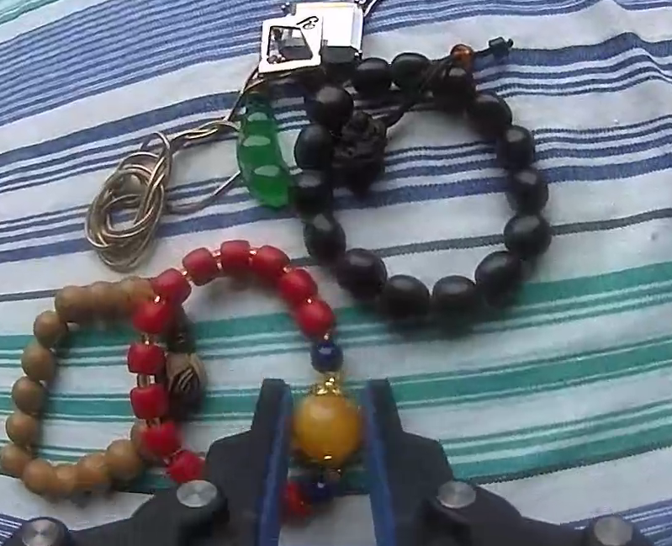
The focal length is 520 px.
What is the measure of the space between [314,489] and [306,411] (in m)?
0.020

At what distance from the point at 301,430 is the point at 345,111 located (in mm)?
83

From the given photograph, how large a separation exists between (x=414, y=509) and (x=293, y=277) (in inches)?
2.66

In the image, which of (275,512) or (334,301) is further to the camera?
(334,301)

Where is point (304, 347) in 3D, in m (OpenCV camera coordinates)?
(-0.008, 0.019, 0.132)

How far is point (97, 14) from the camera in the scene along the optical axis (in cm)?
17.7

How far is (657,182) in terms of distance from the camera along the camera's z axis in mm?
124

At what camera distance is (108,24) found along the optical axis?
0.174 m

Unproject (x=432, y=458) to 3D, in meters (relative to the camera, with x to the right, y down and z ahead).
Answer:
(0.018, 0.035, 0.093)

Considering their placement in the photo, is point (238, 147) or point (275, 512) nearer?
point (275, 512)

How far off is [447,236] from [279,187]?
0.154 ft

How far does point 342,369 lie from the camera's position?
0.129m

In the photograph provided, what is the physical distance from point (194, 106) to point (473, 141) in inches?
3.43

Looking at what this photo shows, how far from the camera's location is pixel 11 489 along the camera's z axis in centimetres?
13.6

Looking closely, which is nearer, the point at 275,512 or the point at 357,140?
the point at 275,512

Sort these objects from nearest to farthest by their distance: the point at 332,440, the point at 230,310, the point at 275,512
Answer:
1. the point at 275,512
2. the point at 332,440
3. the point at 230,310

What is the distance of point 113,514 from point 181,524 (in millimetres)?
78

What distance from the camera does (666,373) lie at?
114 mm

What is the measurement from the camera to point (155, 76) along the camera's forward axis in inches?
6.35

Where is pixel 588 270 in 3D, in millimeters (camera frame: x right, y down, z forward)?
(66, 0, 123)

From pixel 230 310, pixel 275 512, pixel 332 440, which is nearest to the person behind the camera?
pixel 275 512

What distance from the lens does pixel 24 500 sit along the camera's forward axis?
0.135 m

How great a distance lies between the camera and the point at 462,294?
0.120 metres
